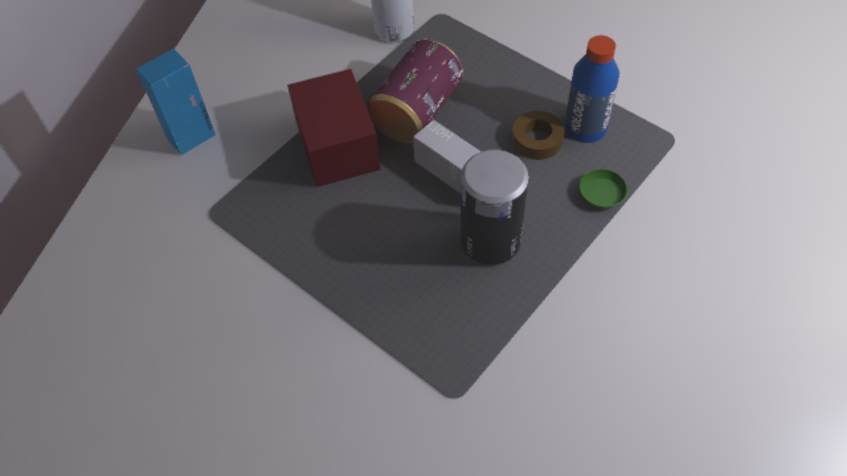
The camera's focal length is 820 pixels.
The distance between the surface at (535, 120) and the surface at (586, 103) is 75mm.
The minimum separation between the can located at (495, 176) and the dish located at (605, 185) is 83mm.
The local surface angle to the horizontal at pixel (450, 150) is 0°.
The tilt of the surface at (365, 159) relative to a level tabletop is 90°.
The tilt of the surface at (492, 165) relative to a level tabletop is 0°.
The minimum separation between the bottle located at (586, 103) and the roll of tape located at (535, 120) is 7mm.
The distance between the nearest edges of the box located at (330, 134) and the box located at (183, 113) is 99mm.
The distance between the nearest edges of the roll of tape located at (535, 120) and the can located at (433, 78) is 84mm.
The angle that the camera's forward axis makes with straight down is 34°.
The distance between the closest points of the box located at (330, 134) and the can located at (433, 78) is 6mm.
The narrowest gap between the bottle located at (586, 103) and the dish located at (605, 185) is 50mm.
